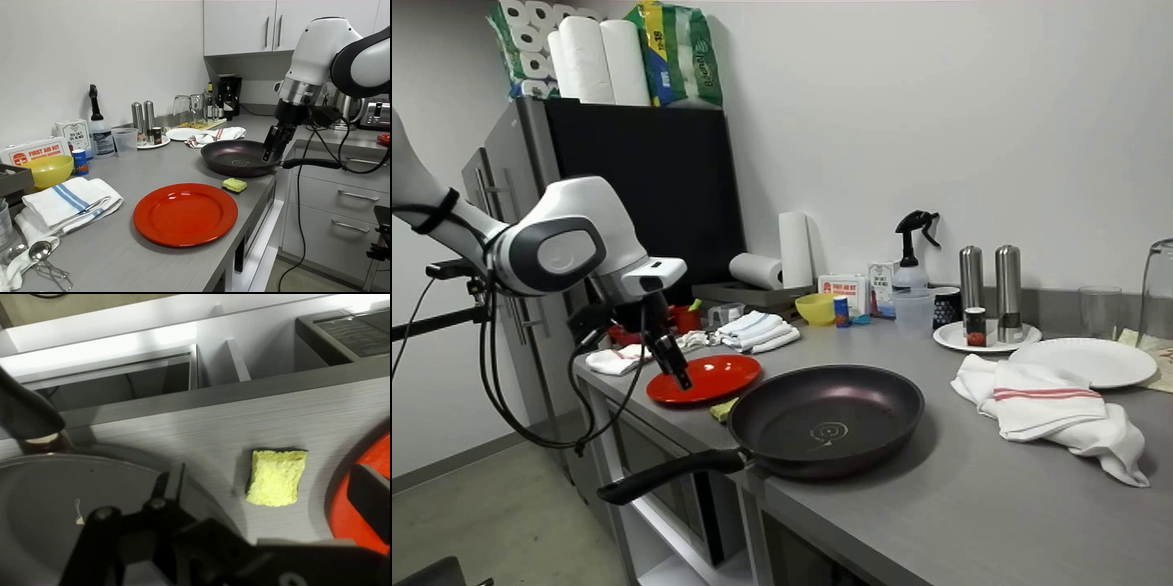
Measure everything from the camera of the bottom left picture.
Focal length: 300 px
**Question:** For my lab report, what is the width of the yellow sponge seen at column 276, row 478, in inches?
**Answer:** 2.0 inches

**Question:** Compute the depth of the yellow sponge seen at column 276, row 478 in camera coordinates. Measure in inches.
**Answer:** 11.5 inches

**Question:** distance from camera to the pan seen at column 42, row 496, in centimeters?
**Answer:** 32.0 centimeters

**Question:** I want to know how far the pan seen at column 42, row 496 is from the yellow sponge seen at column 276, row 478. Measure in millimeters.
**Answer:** 248 millimeters

